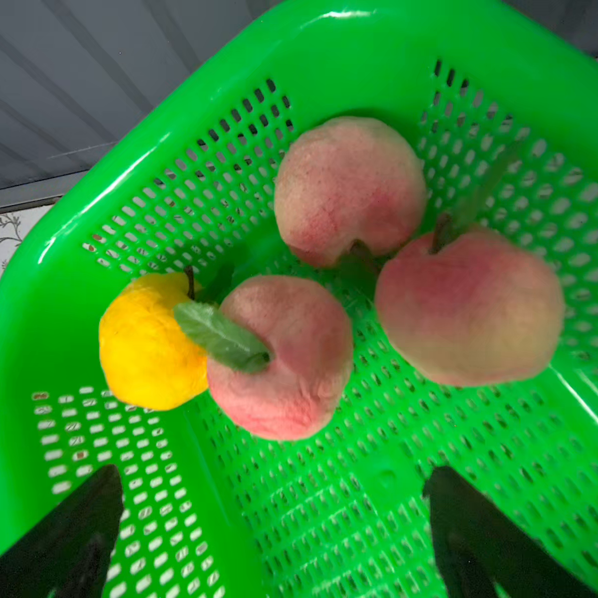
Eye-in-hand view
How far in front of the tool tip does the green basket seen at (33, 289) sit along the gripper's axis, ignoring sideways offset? Approximately 3.2 inches
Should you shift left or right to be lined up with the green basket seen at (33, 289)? Left
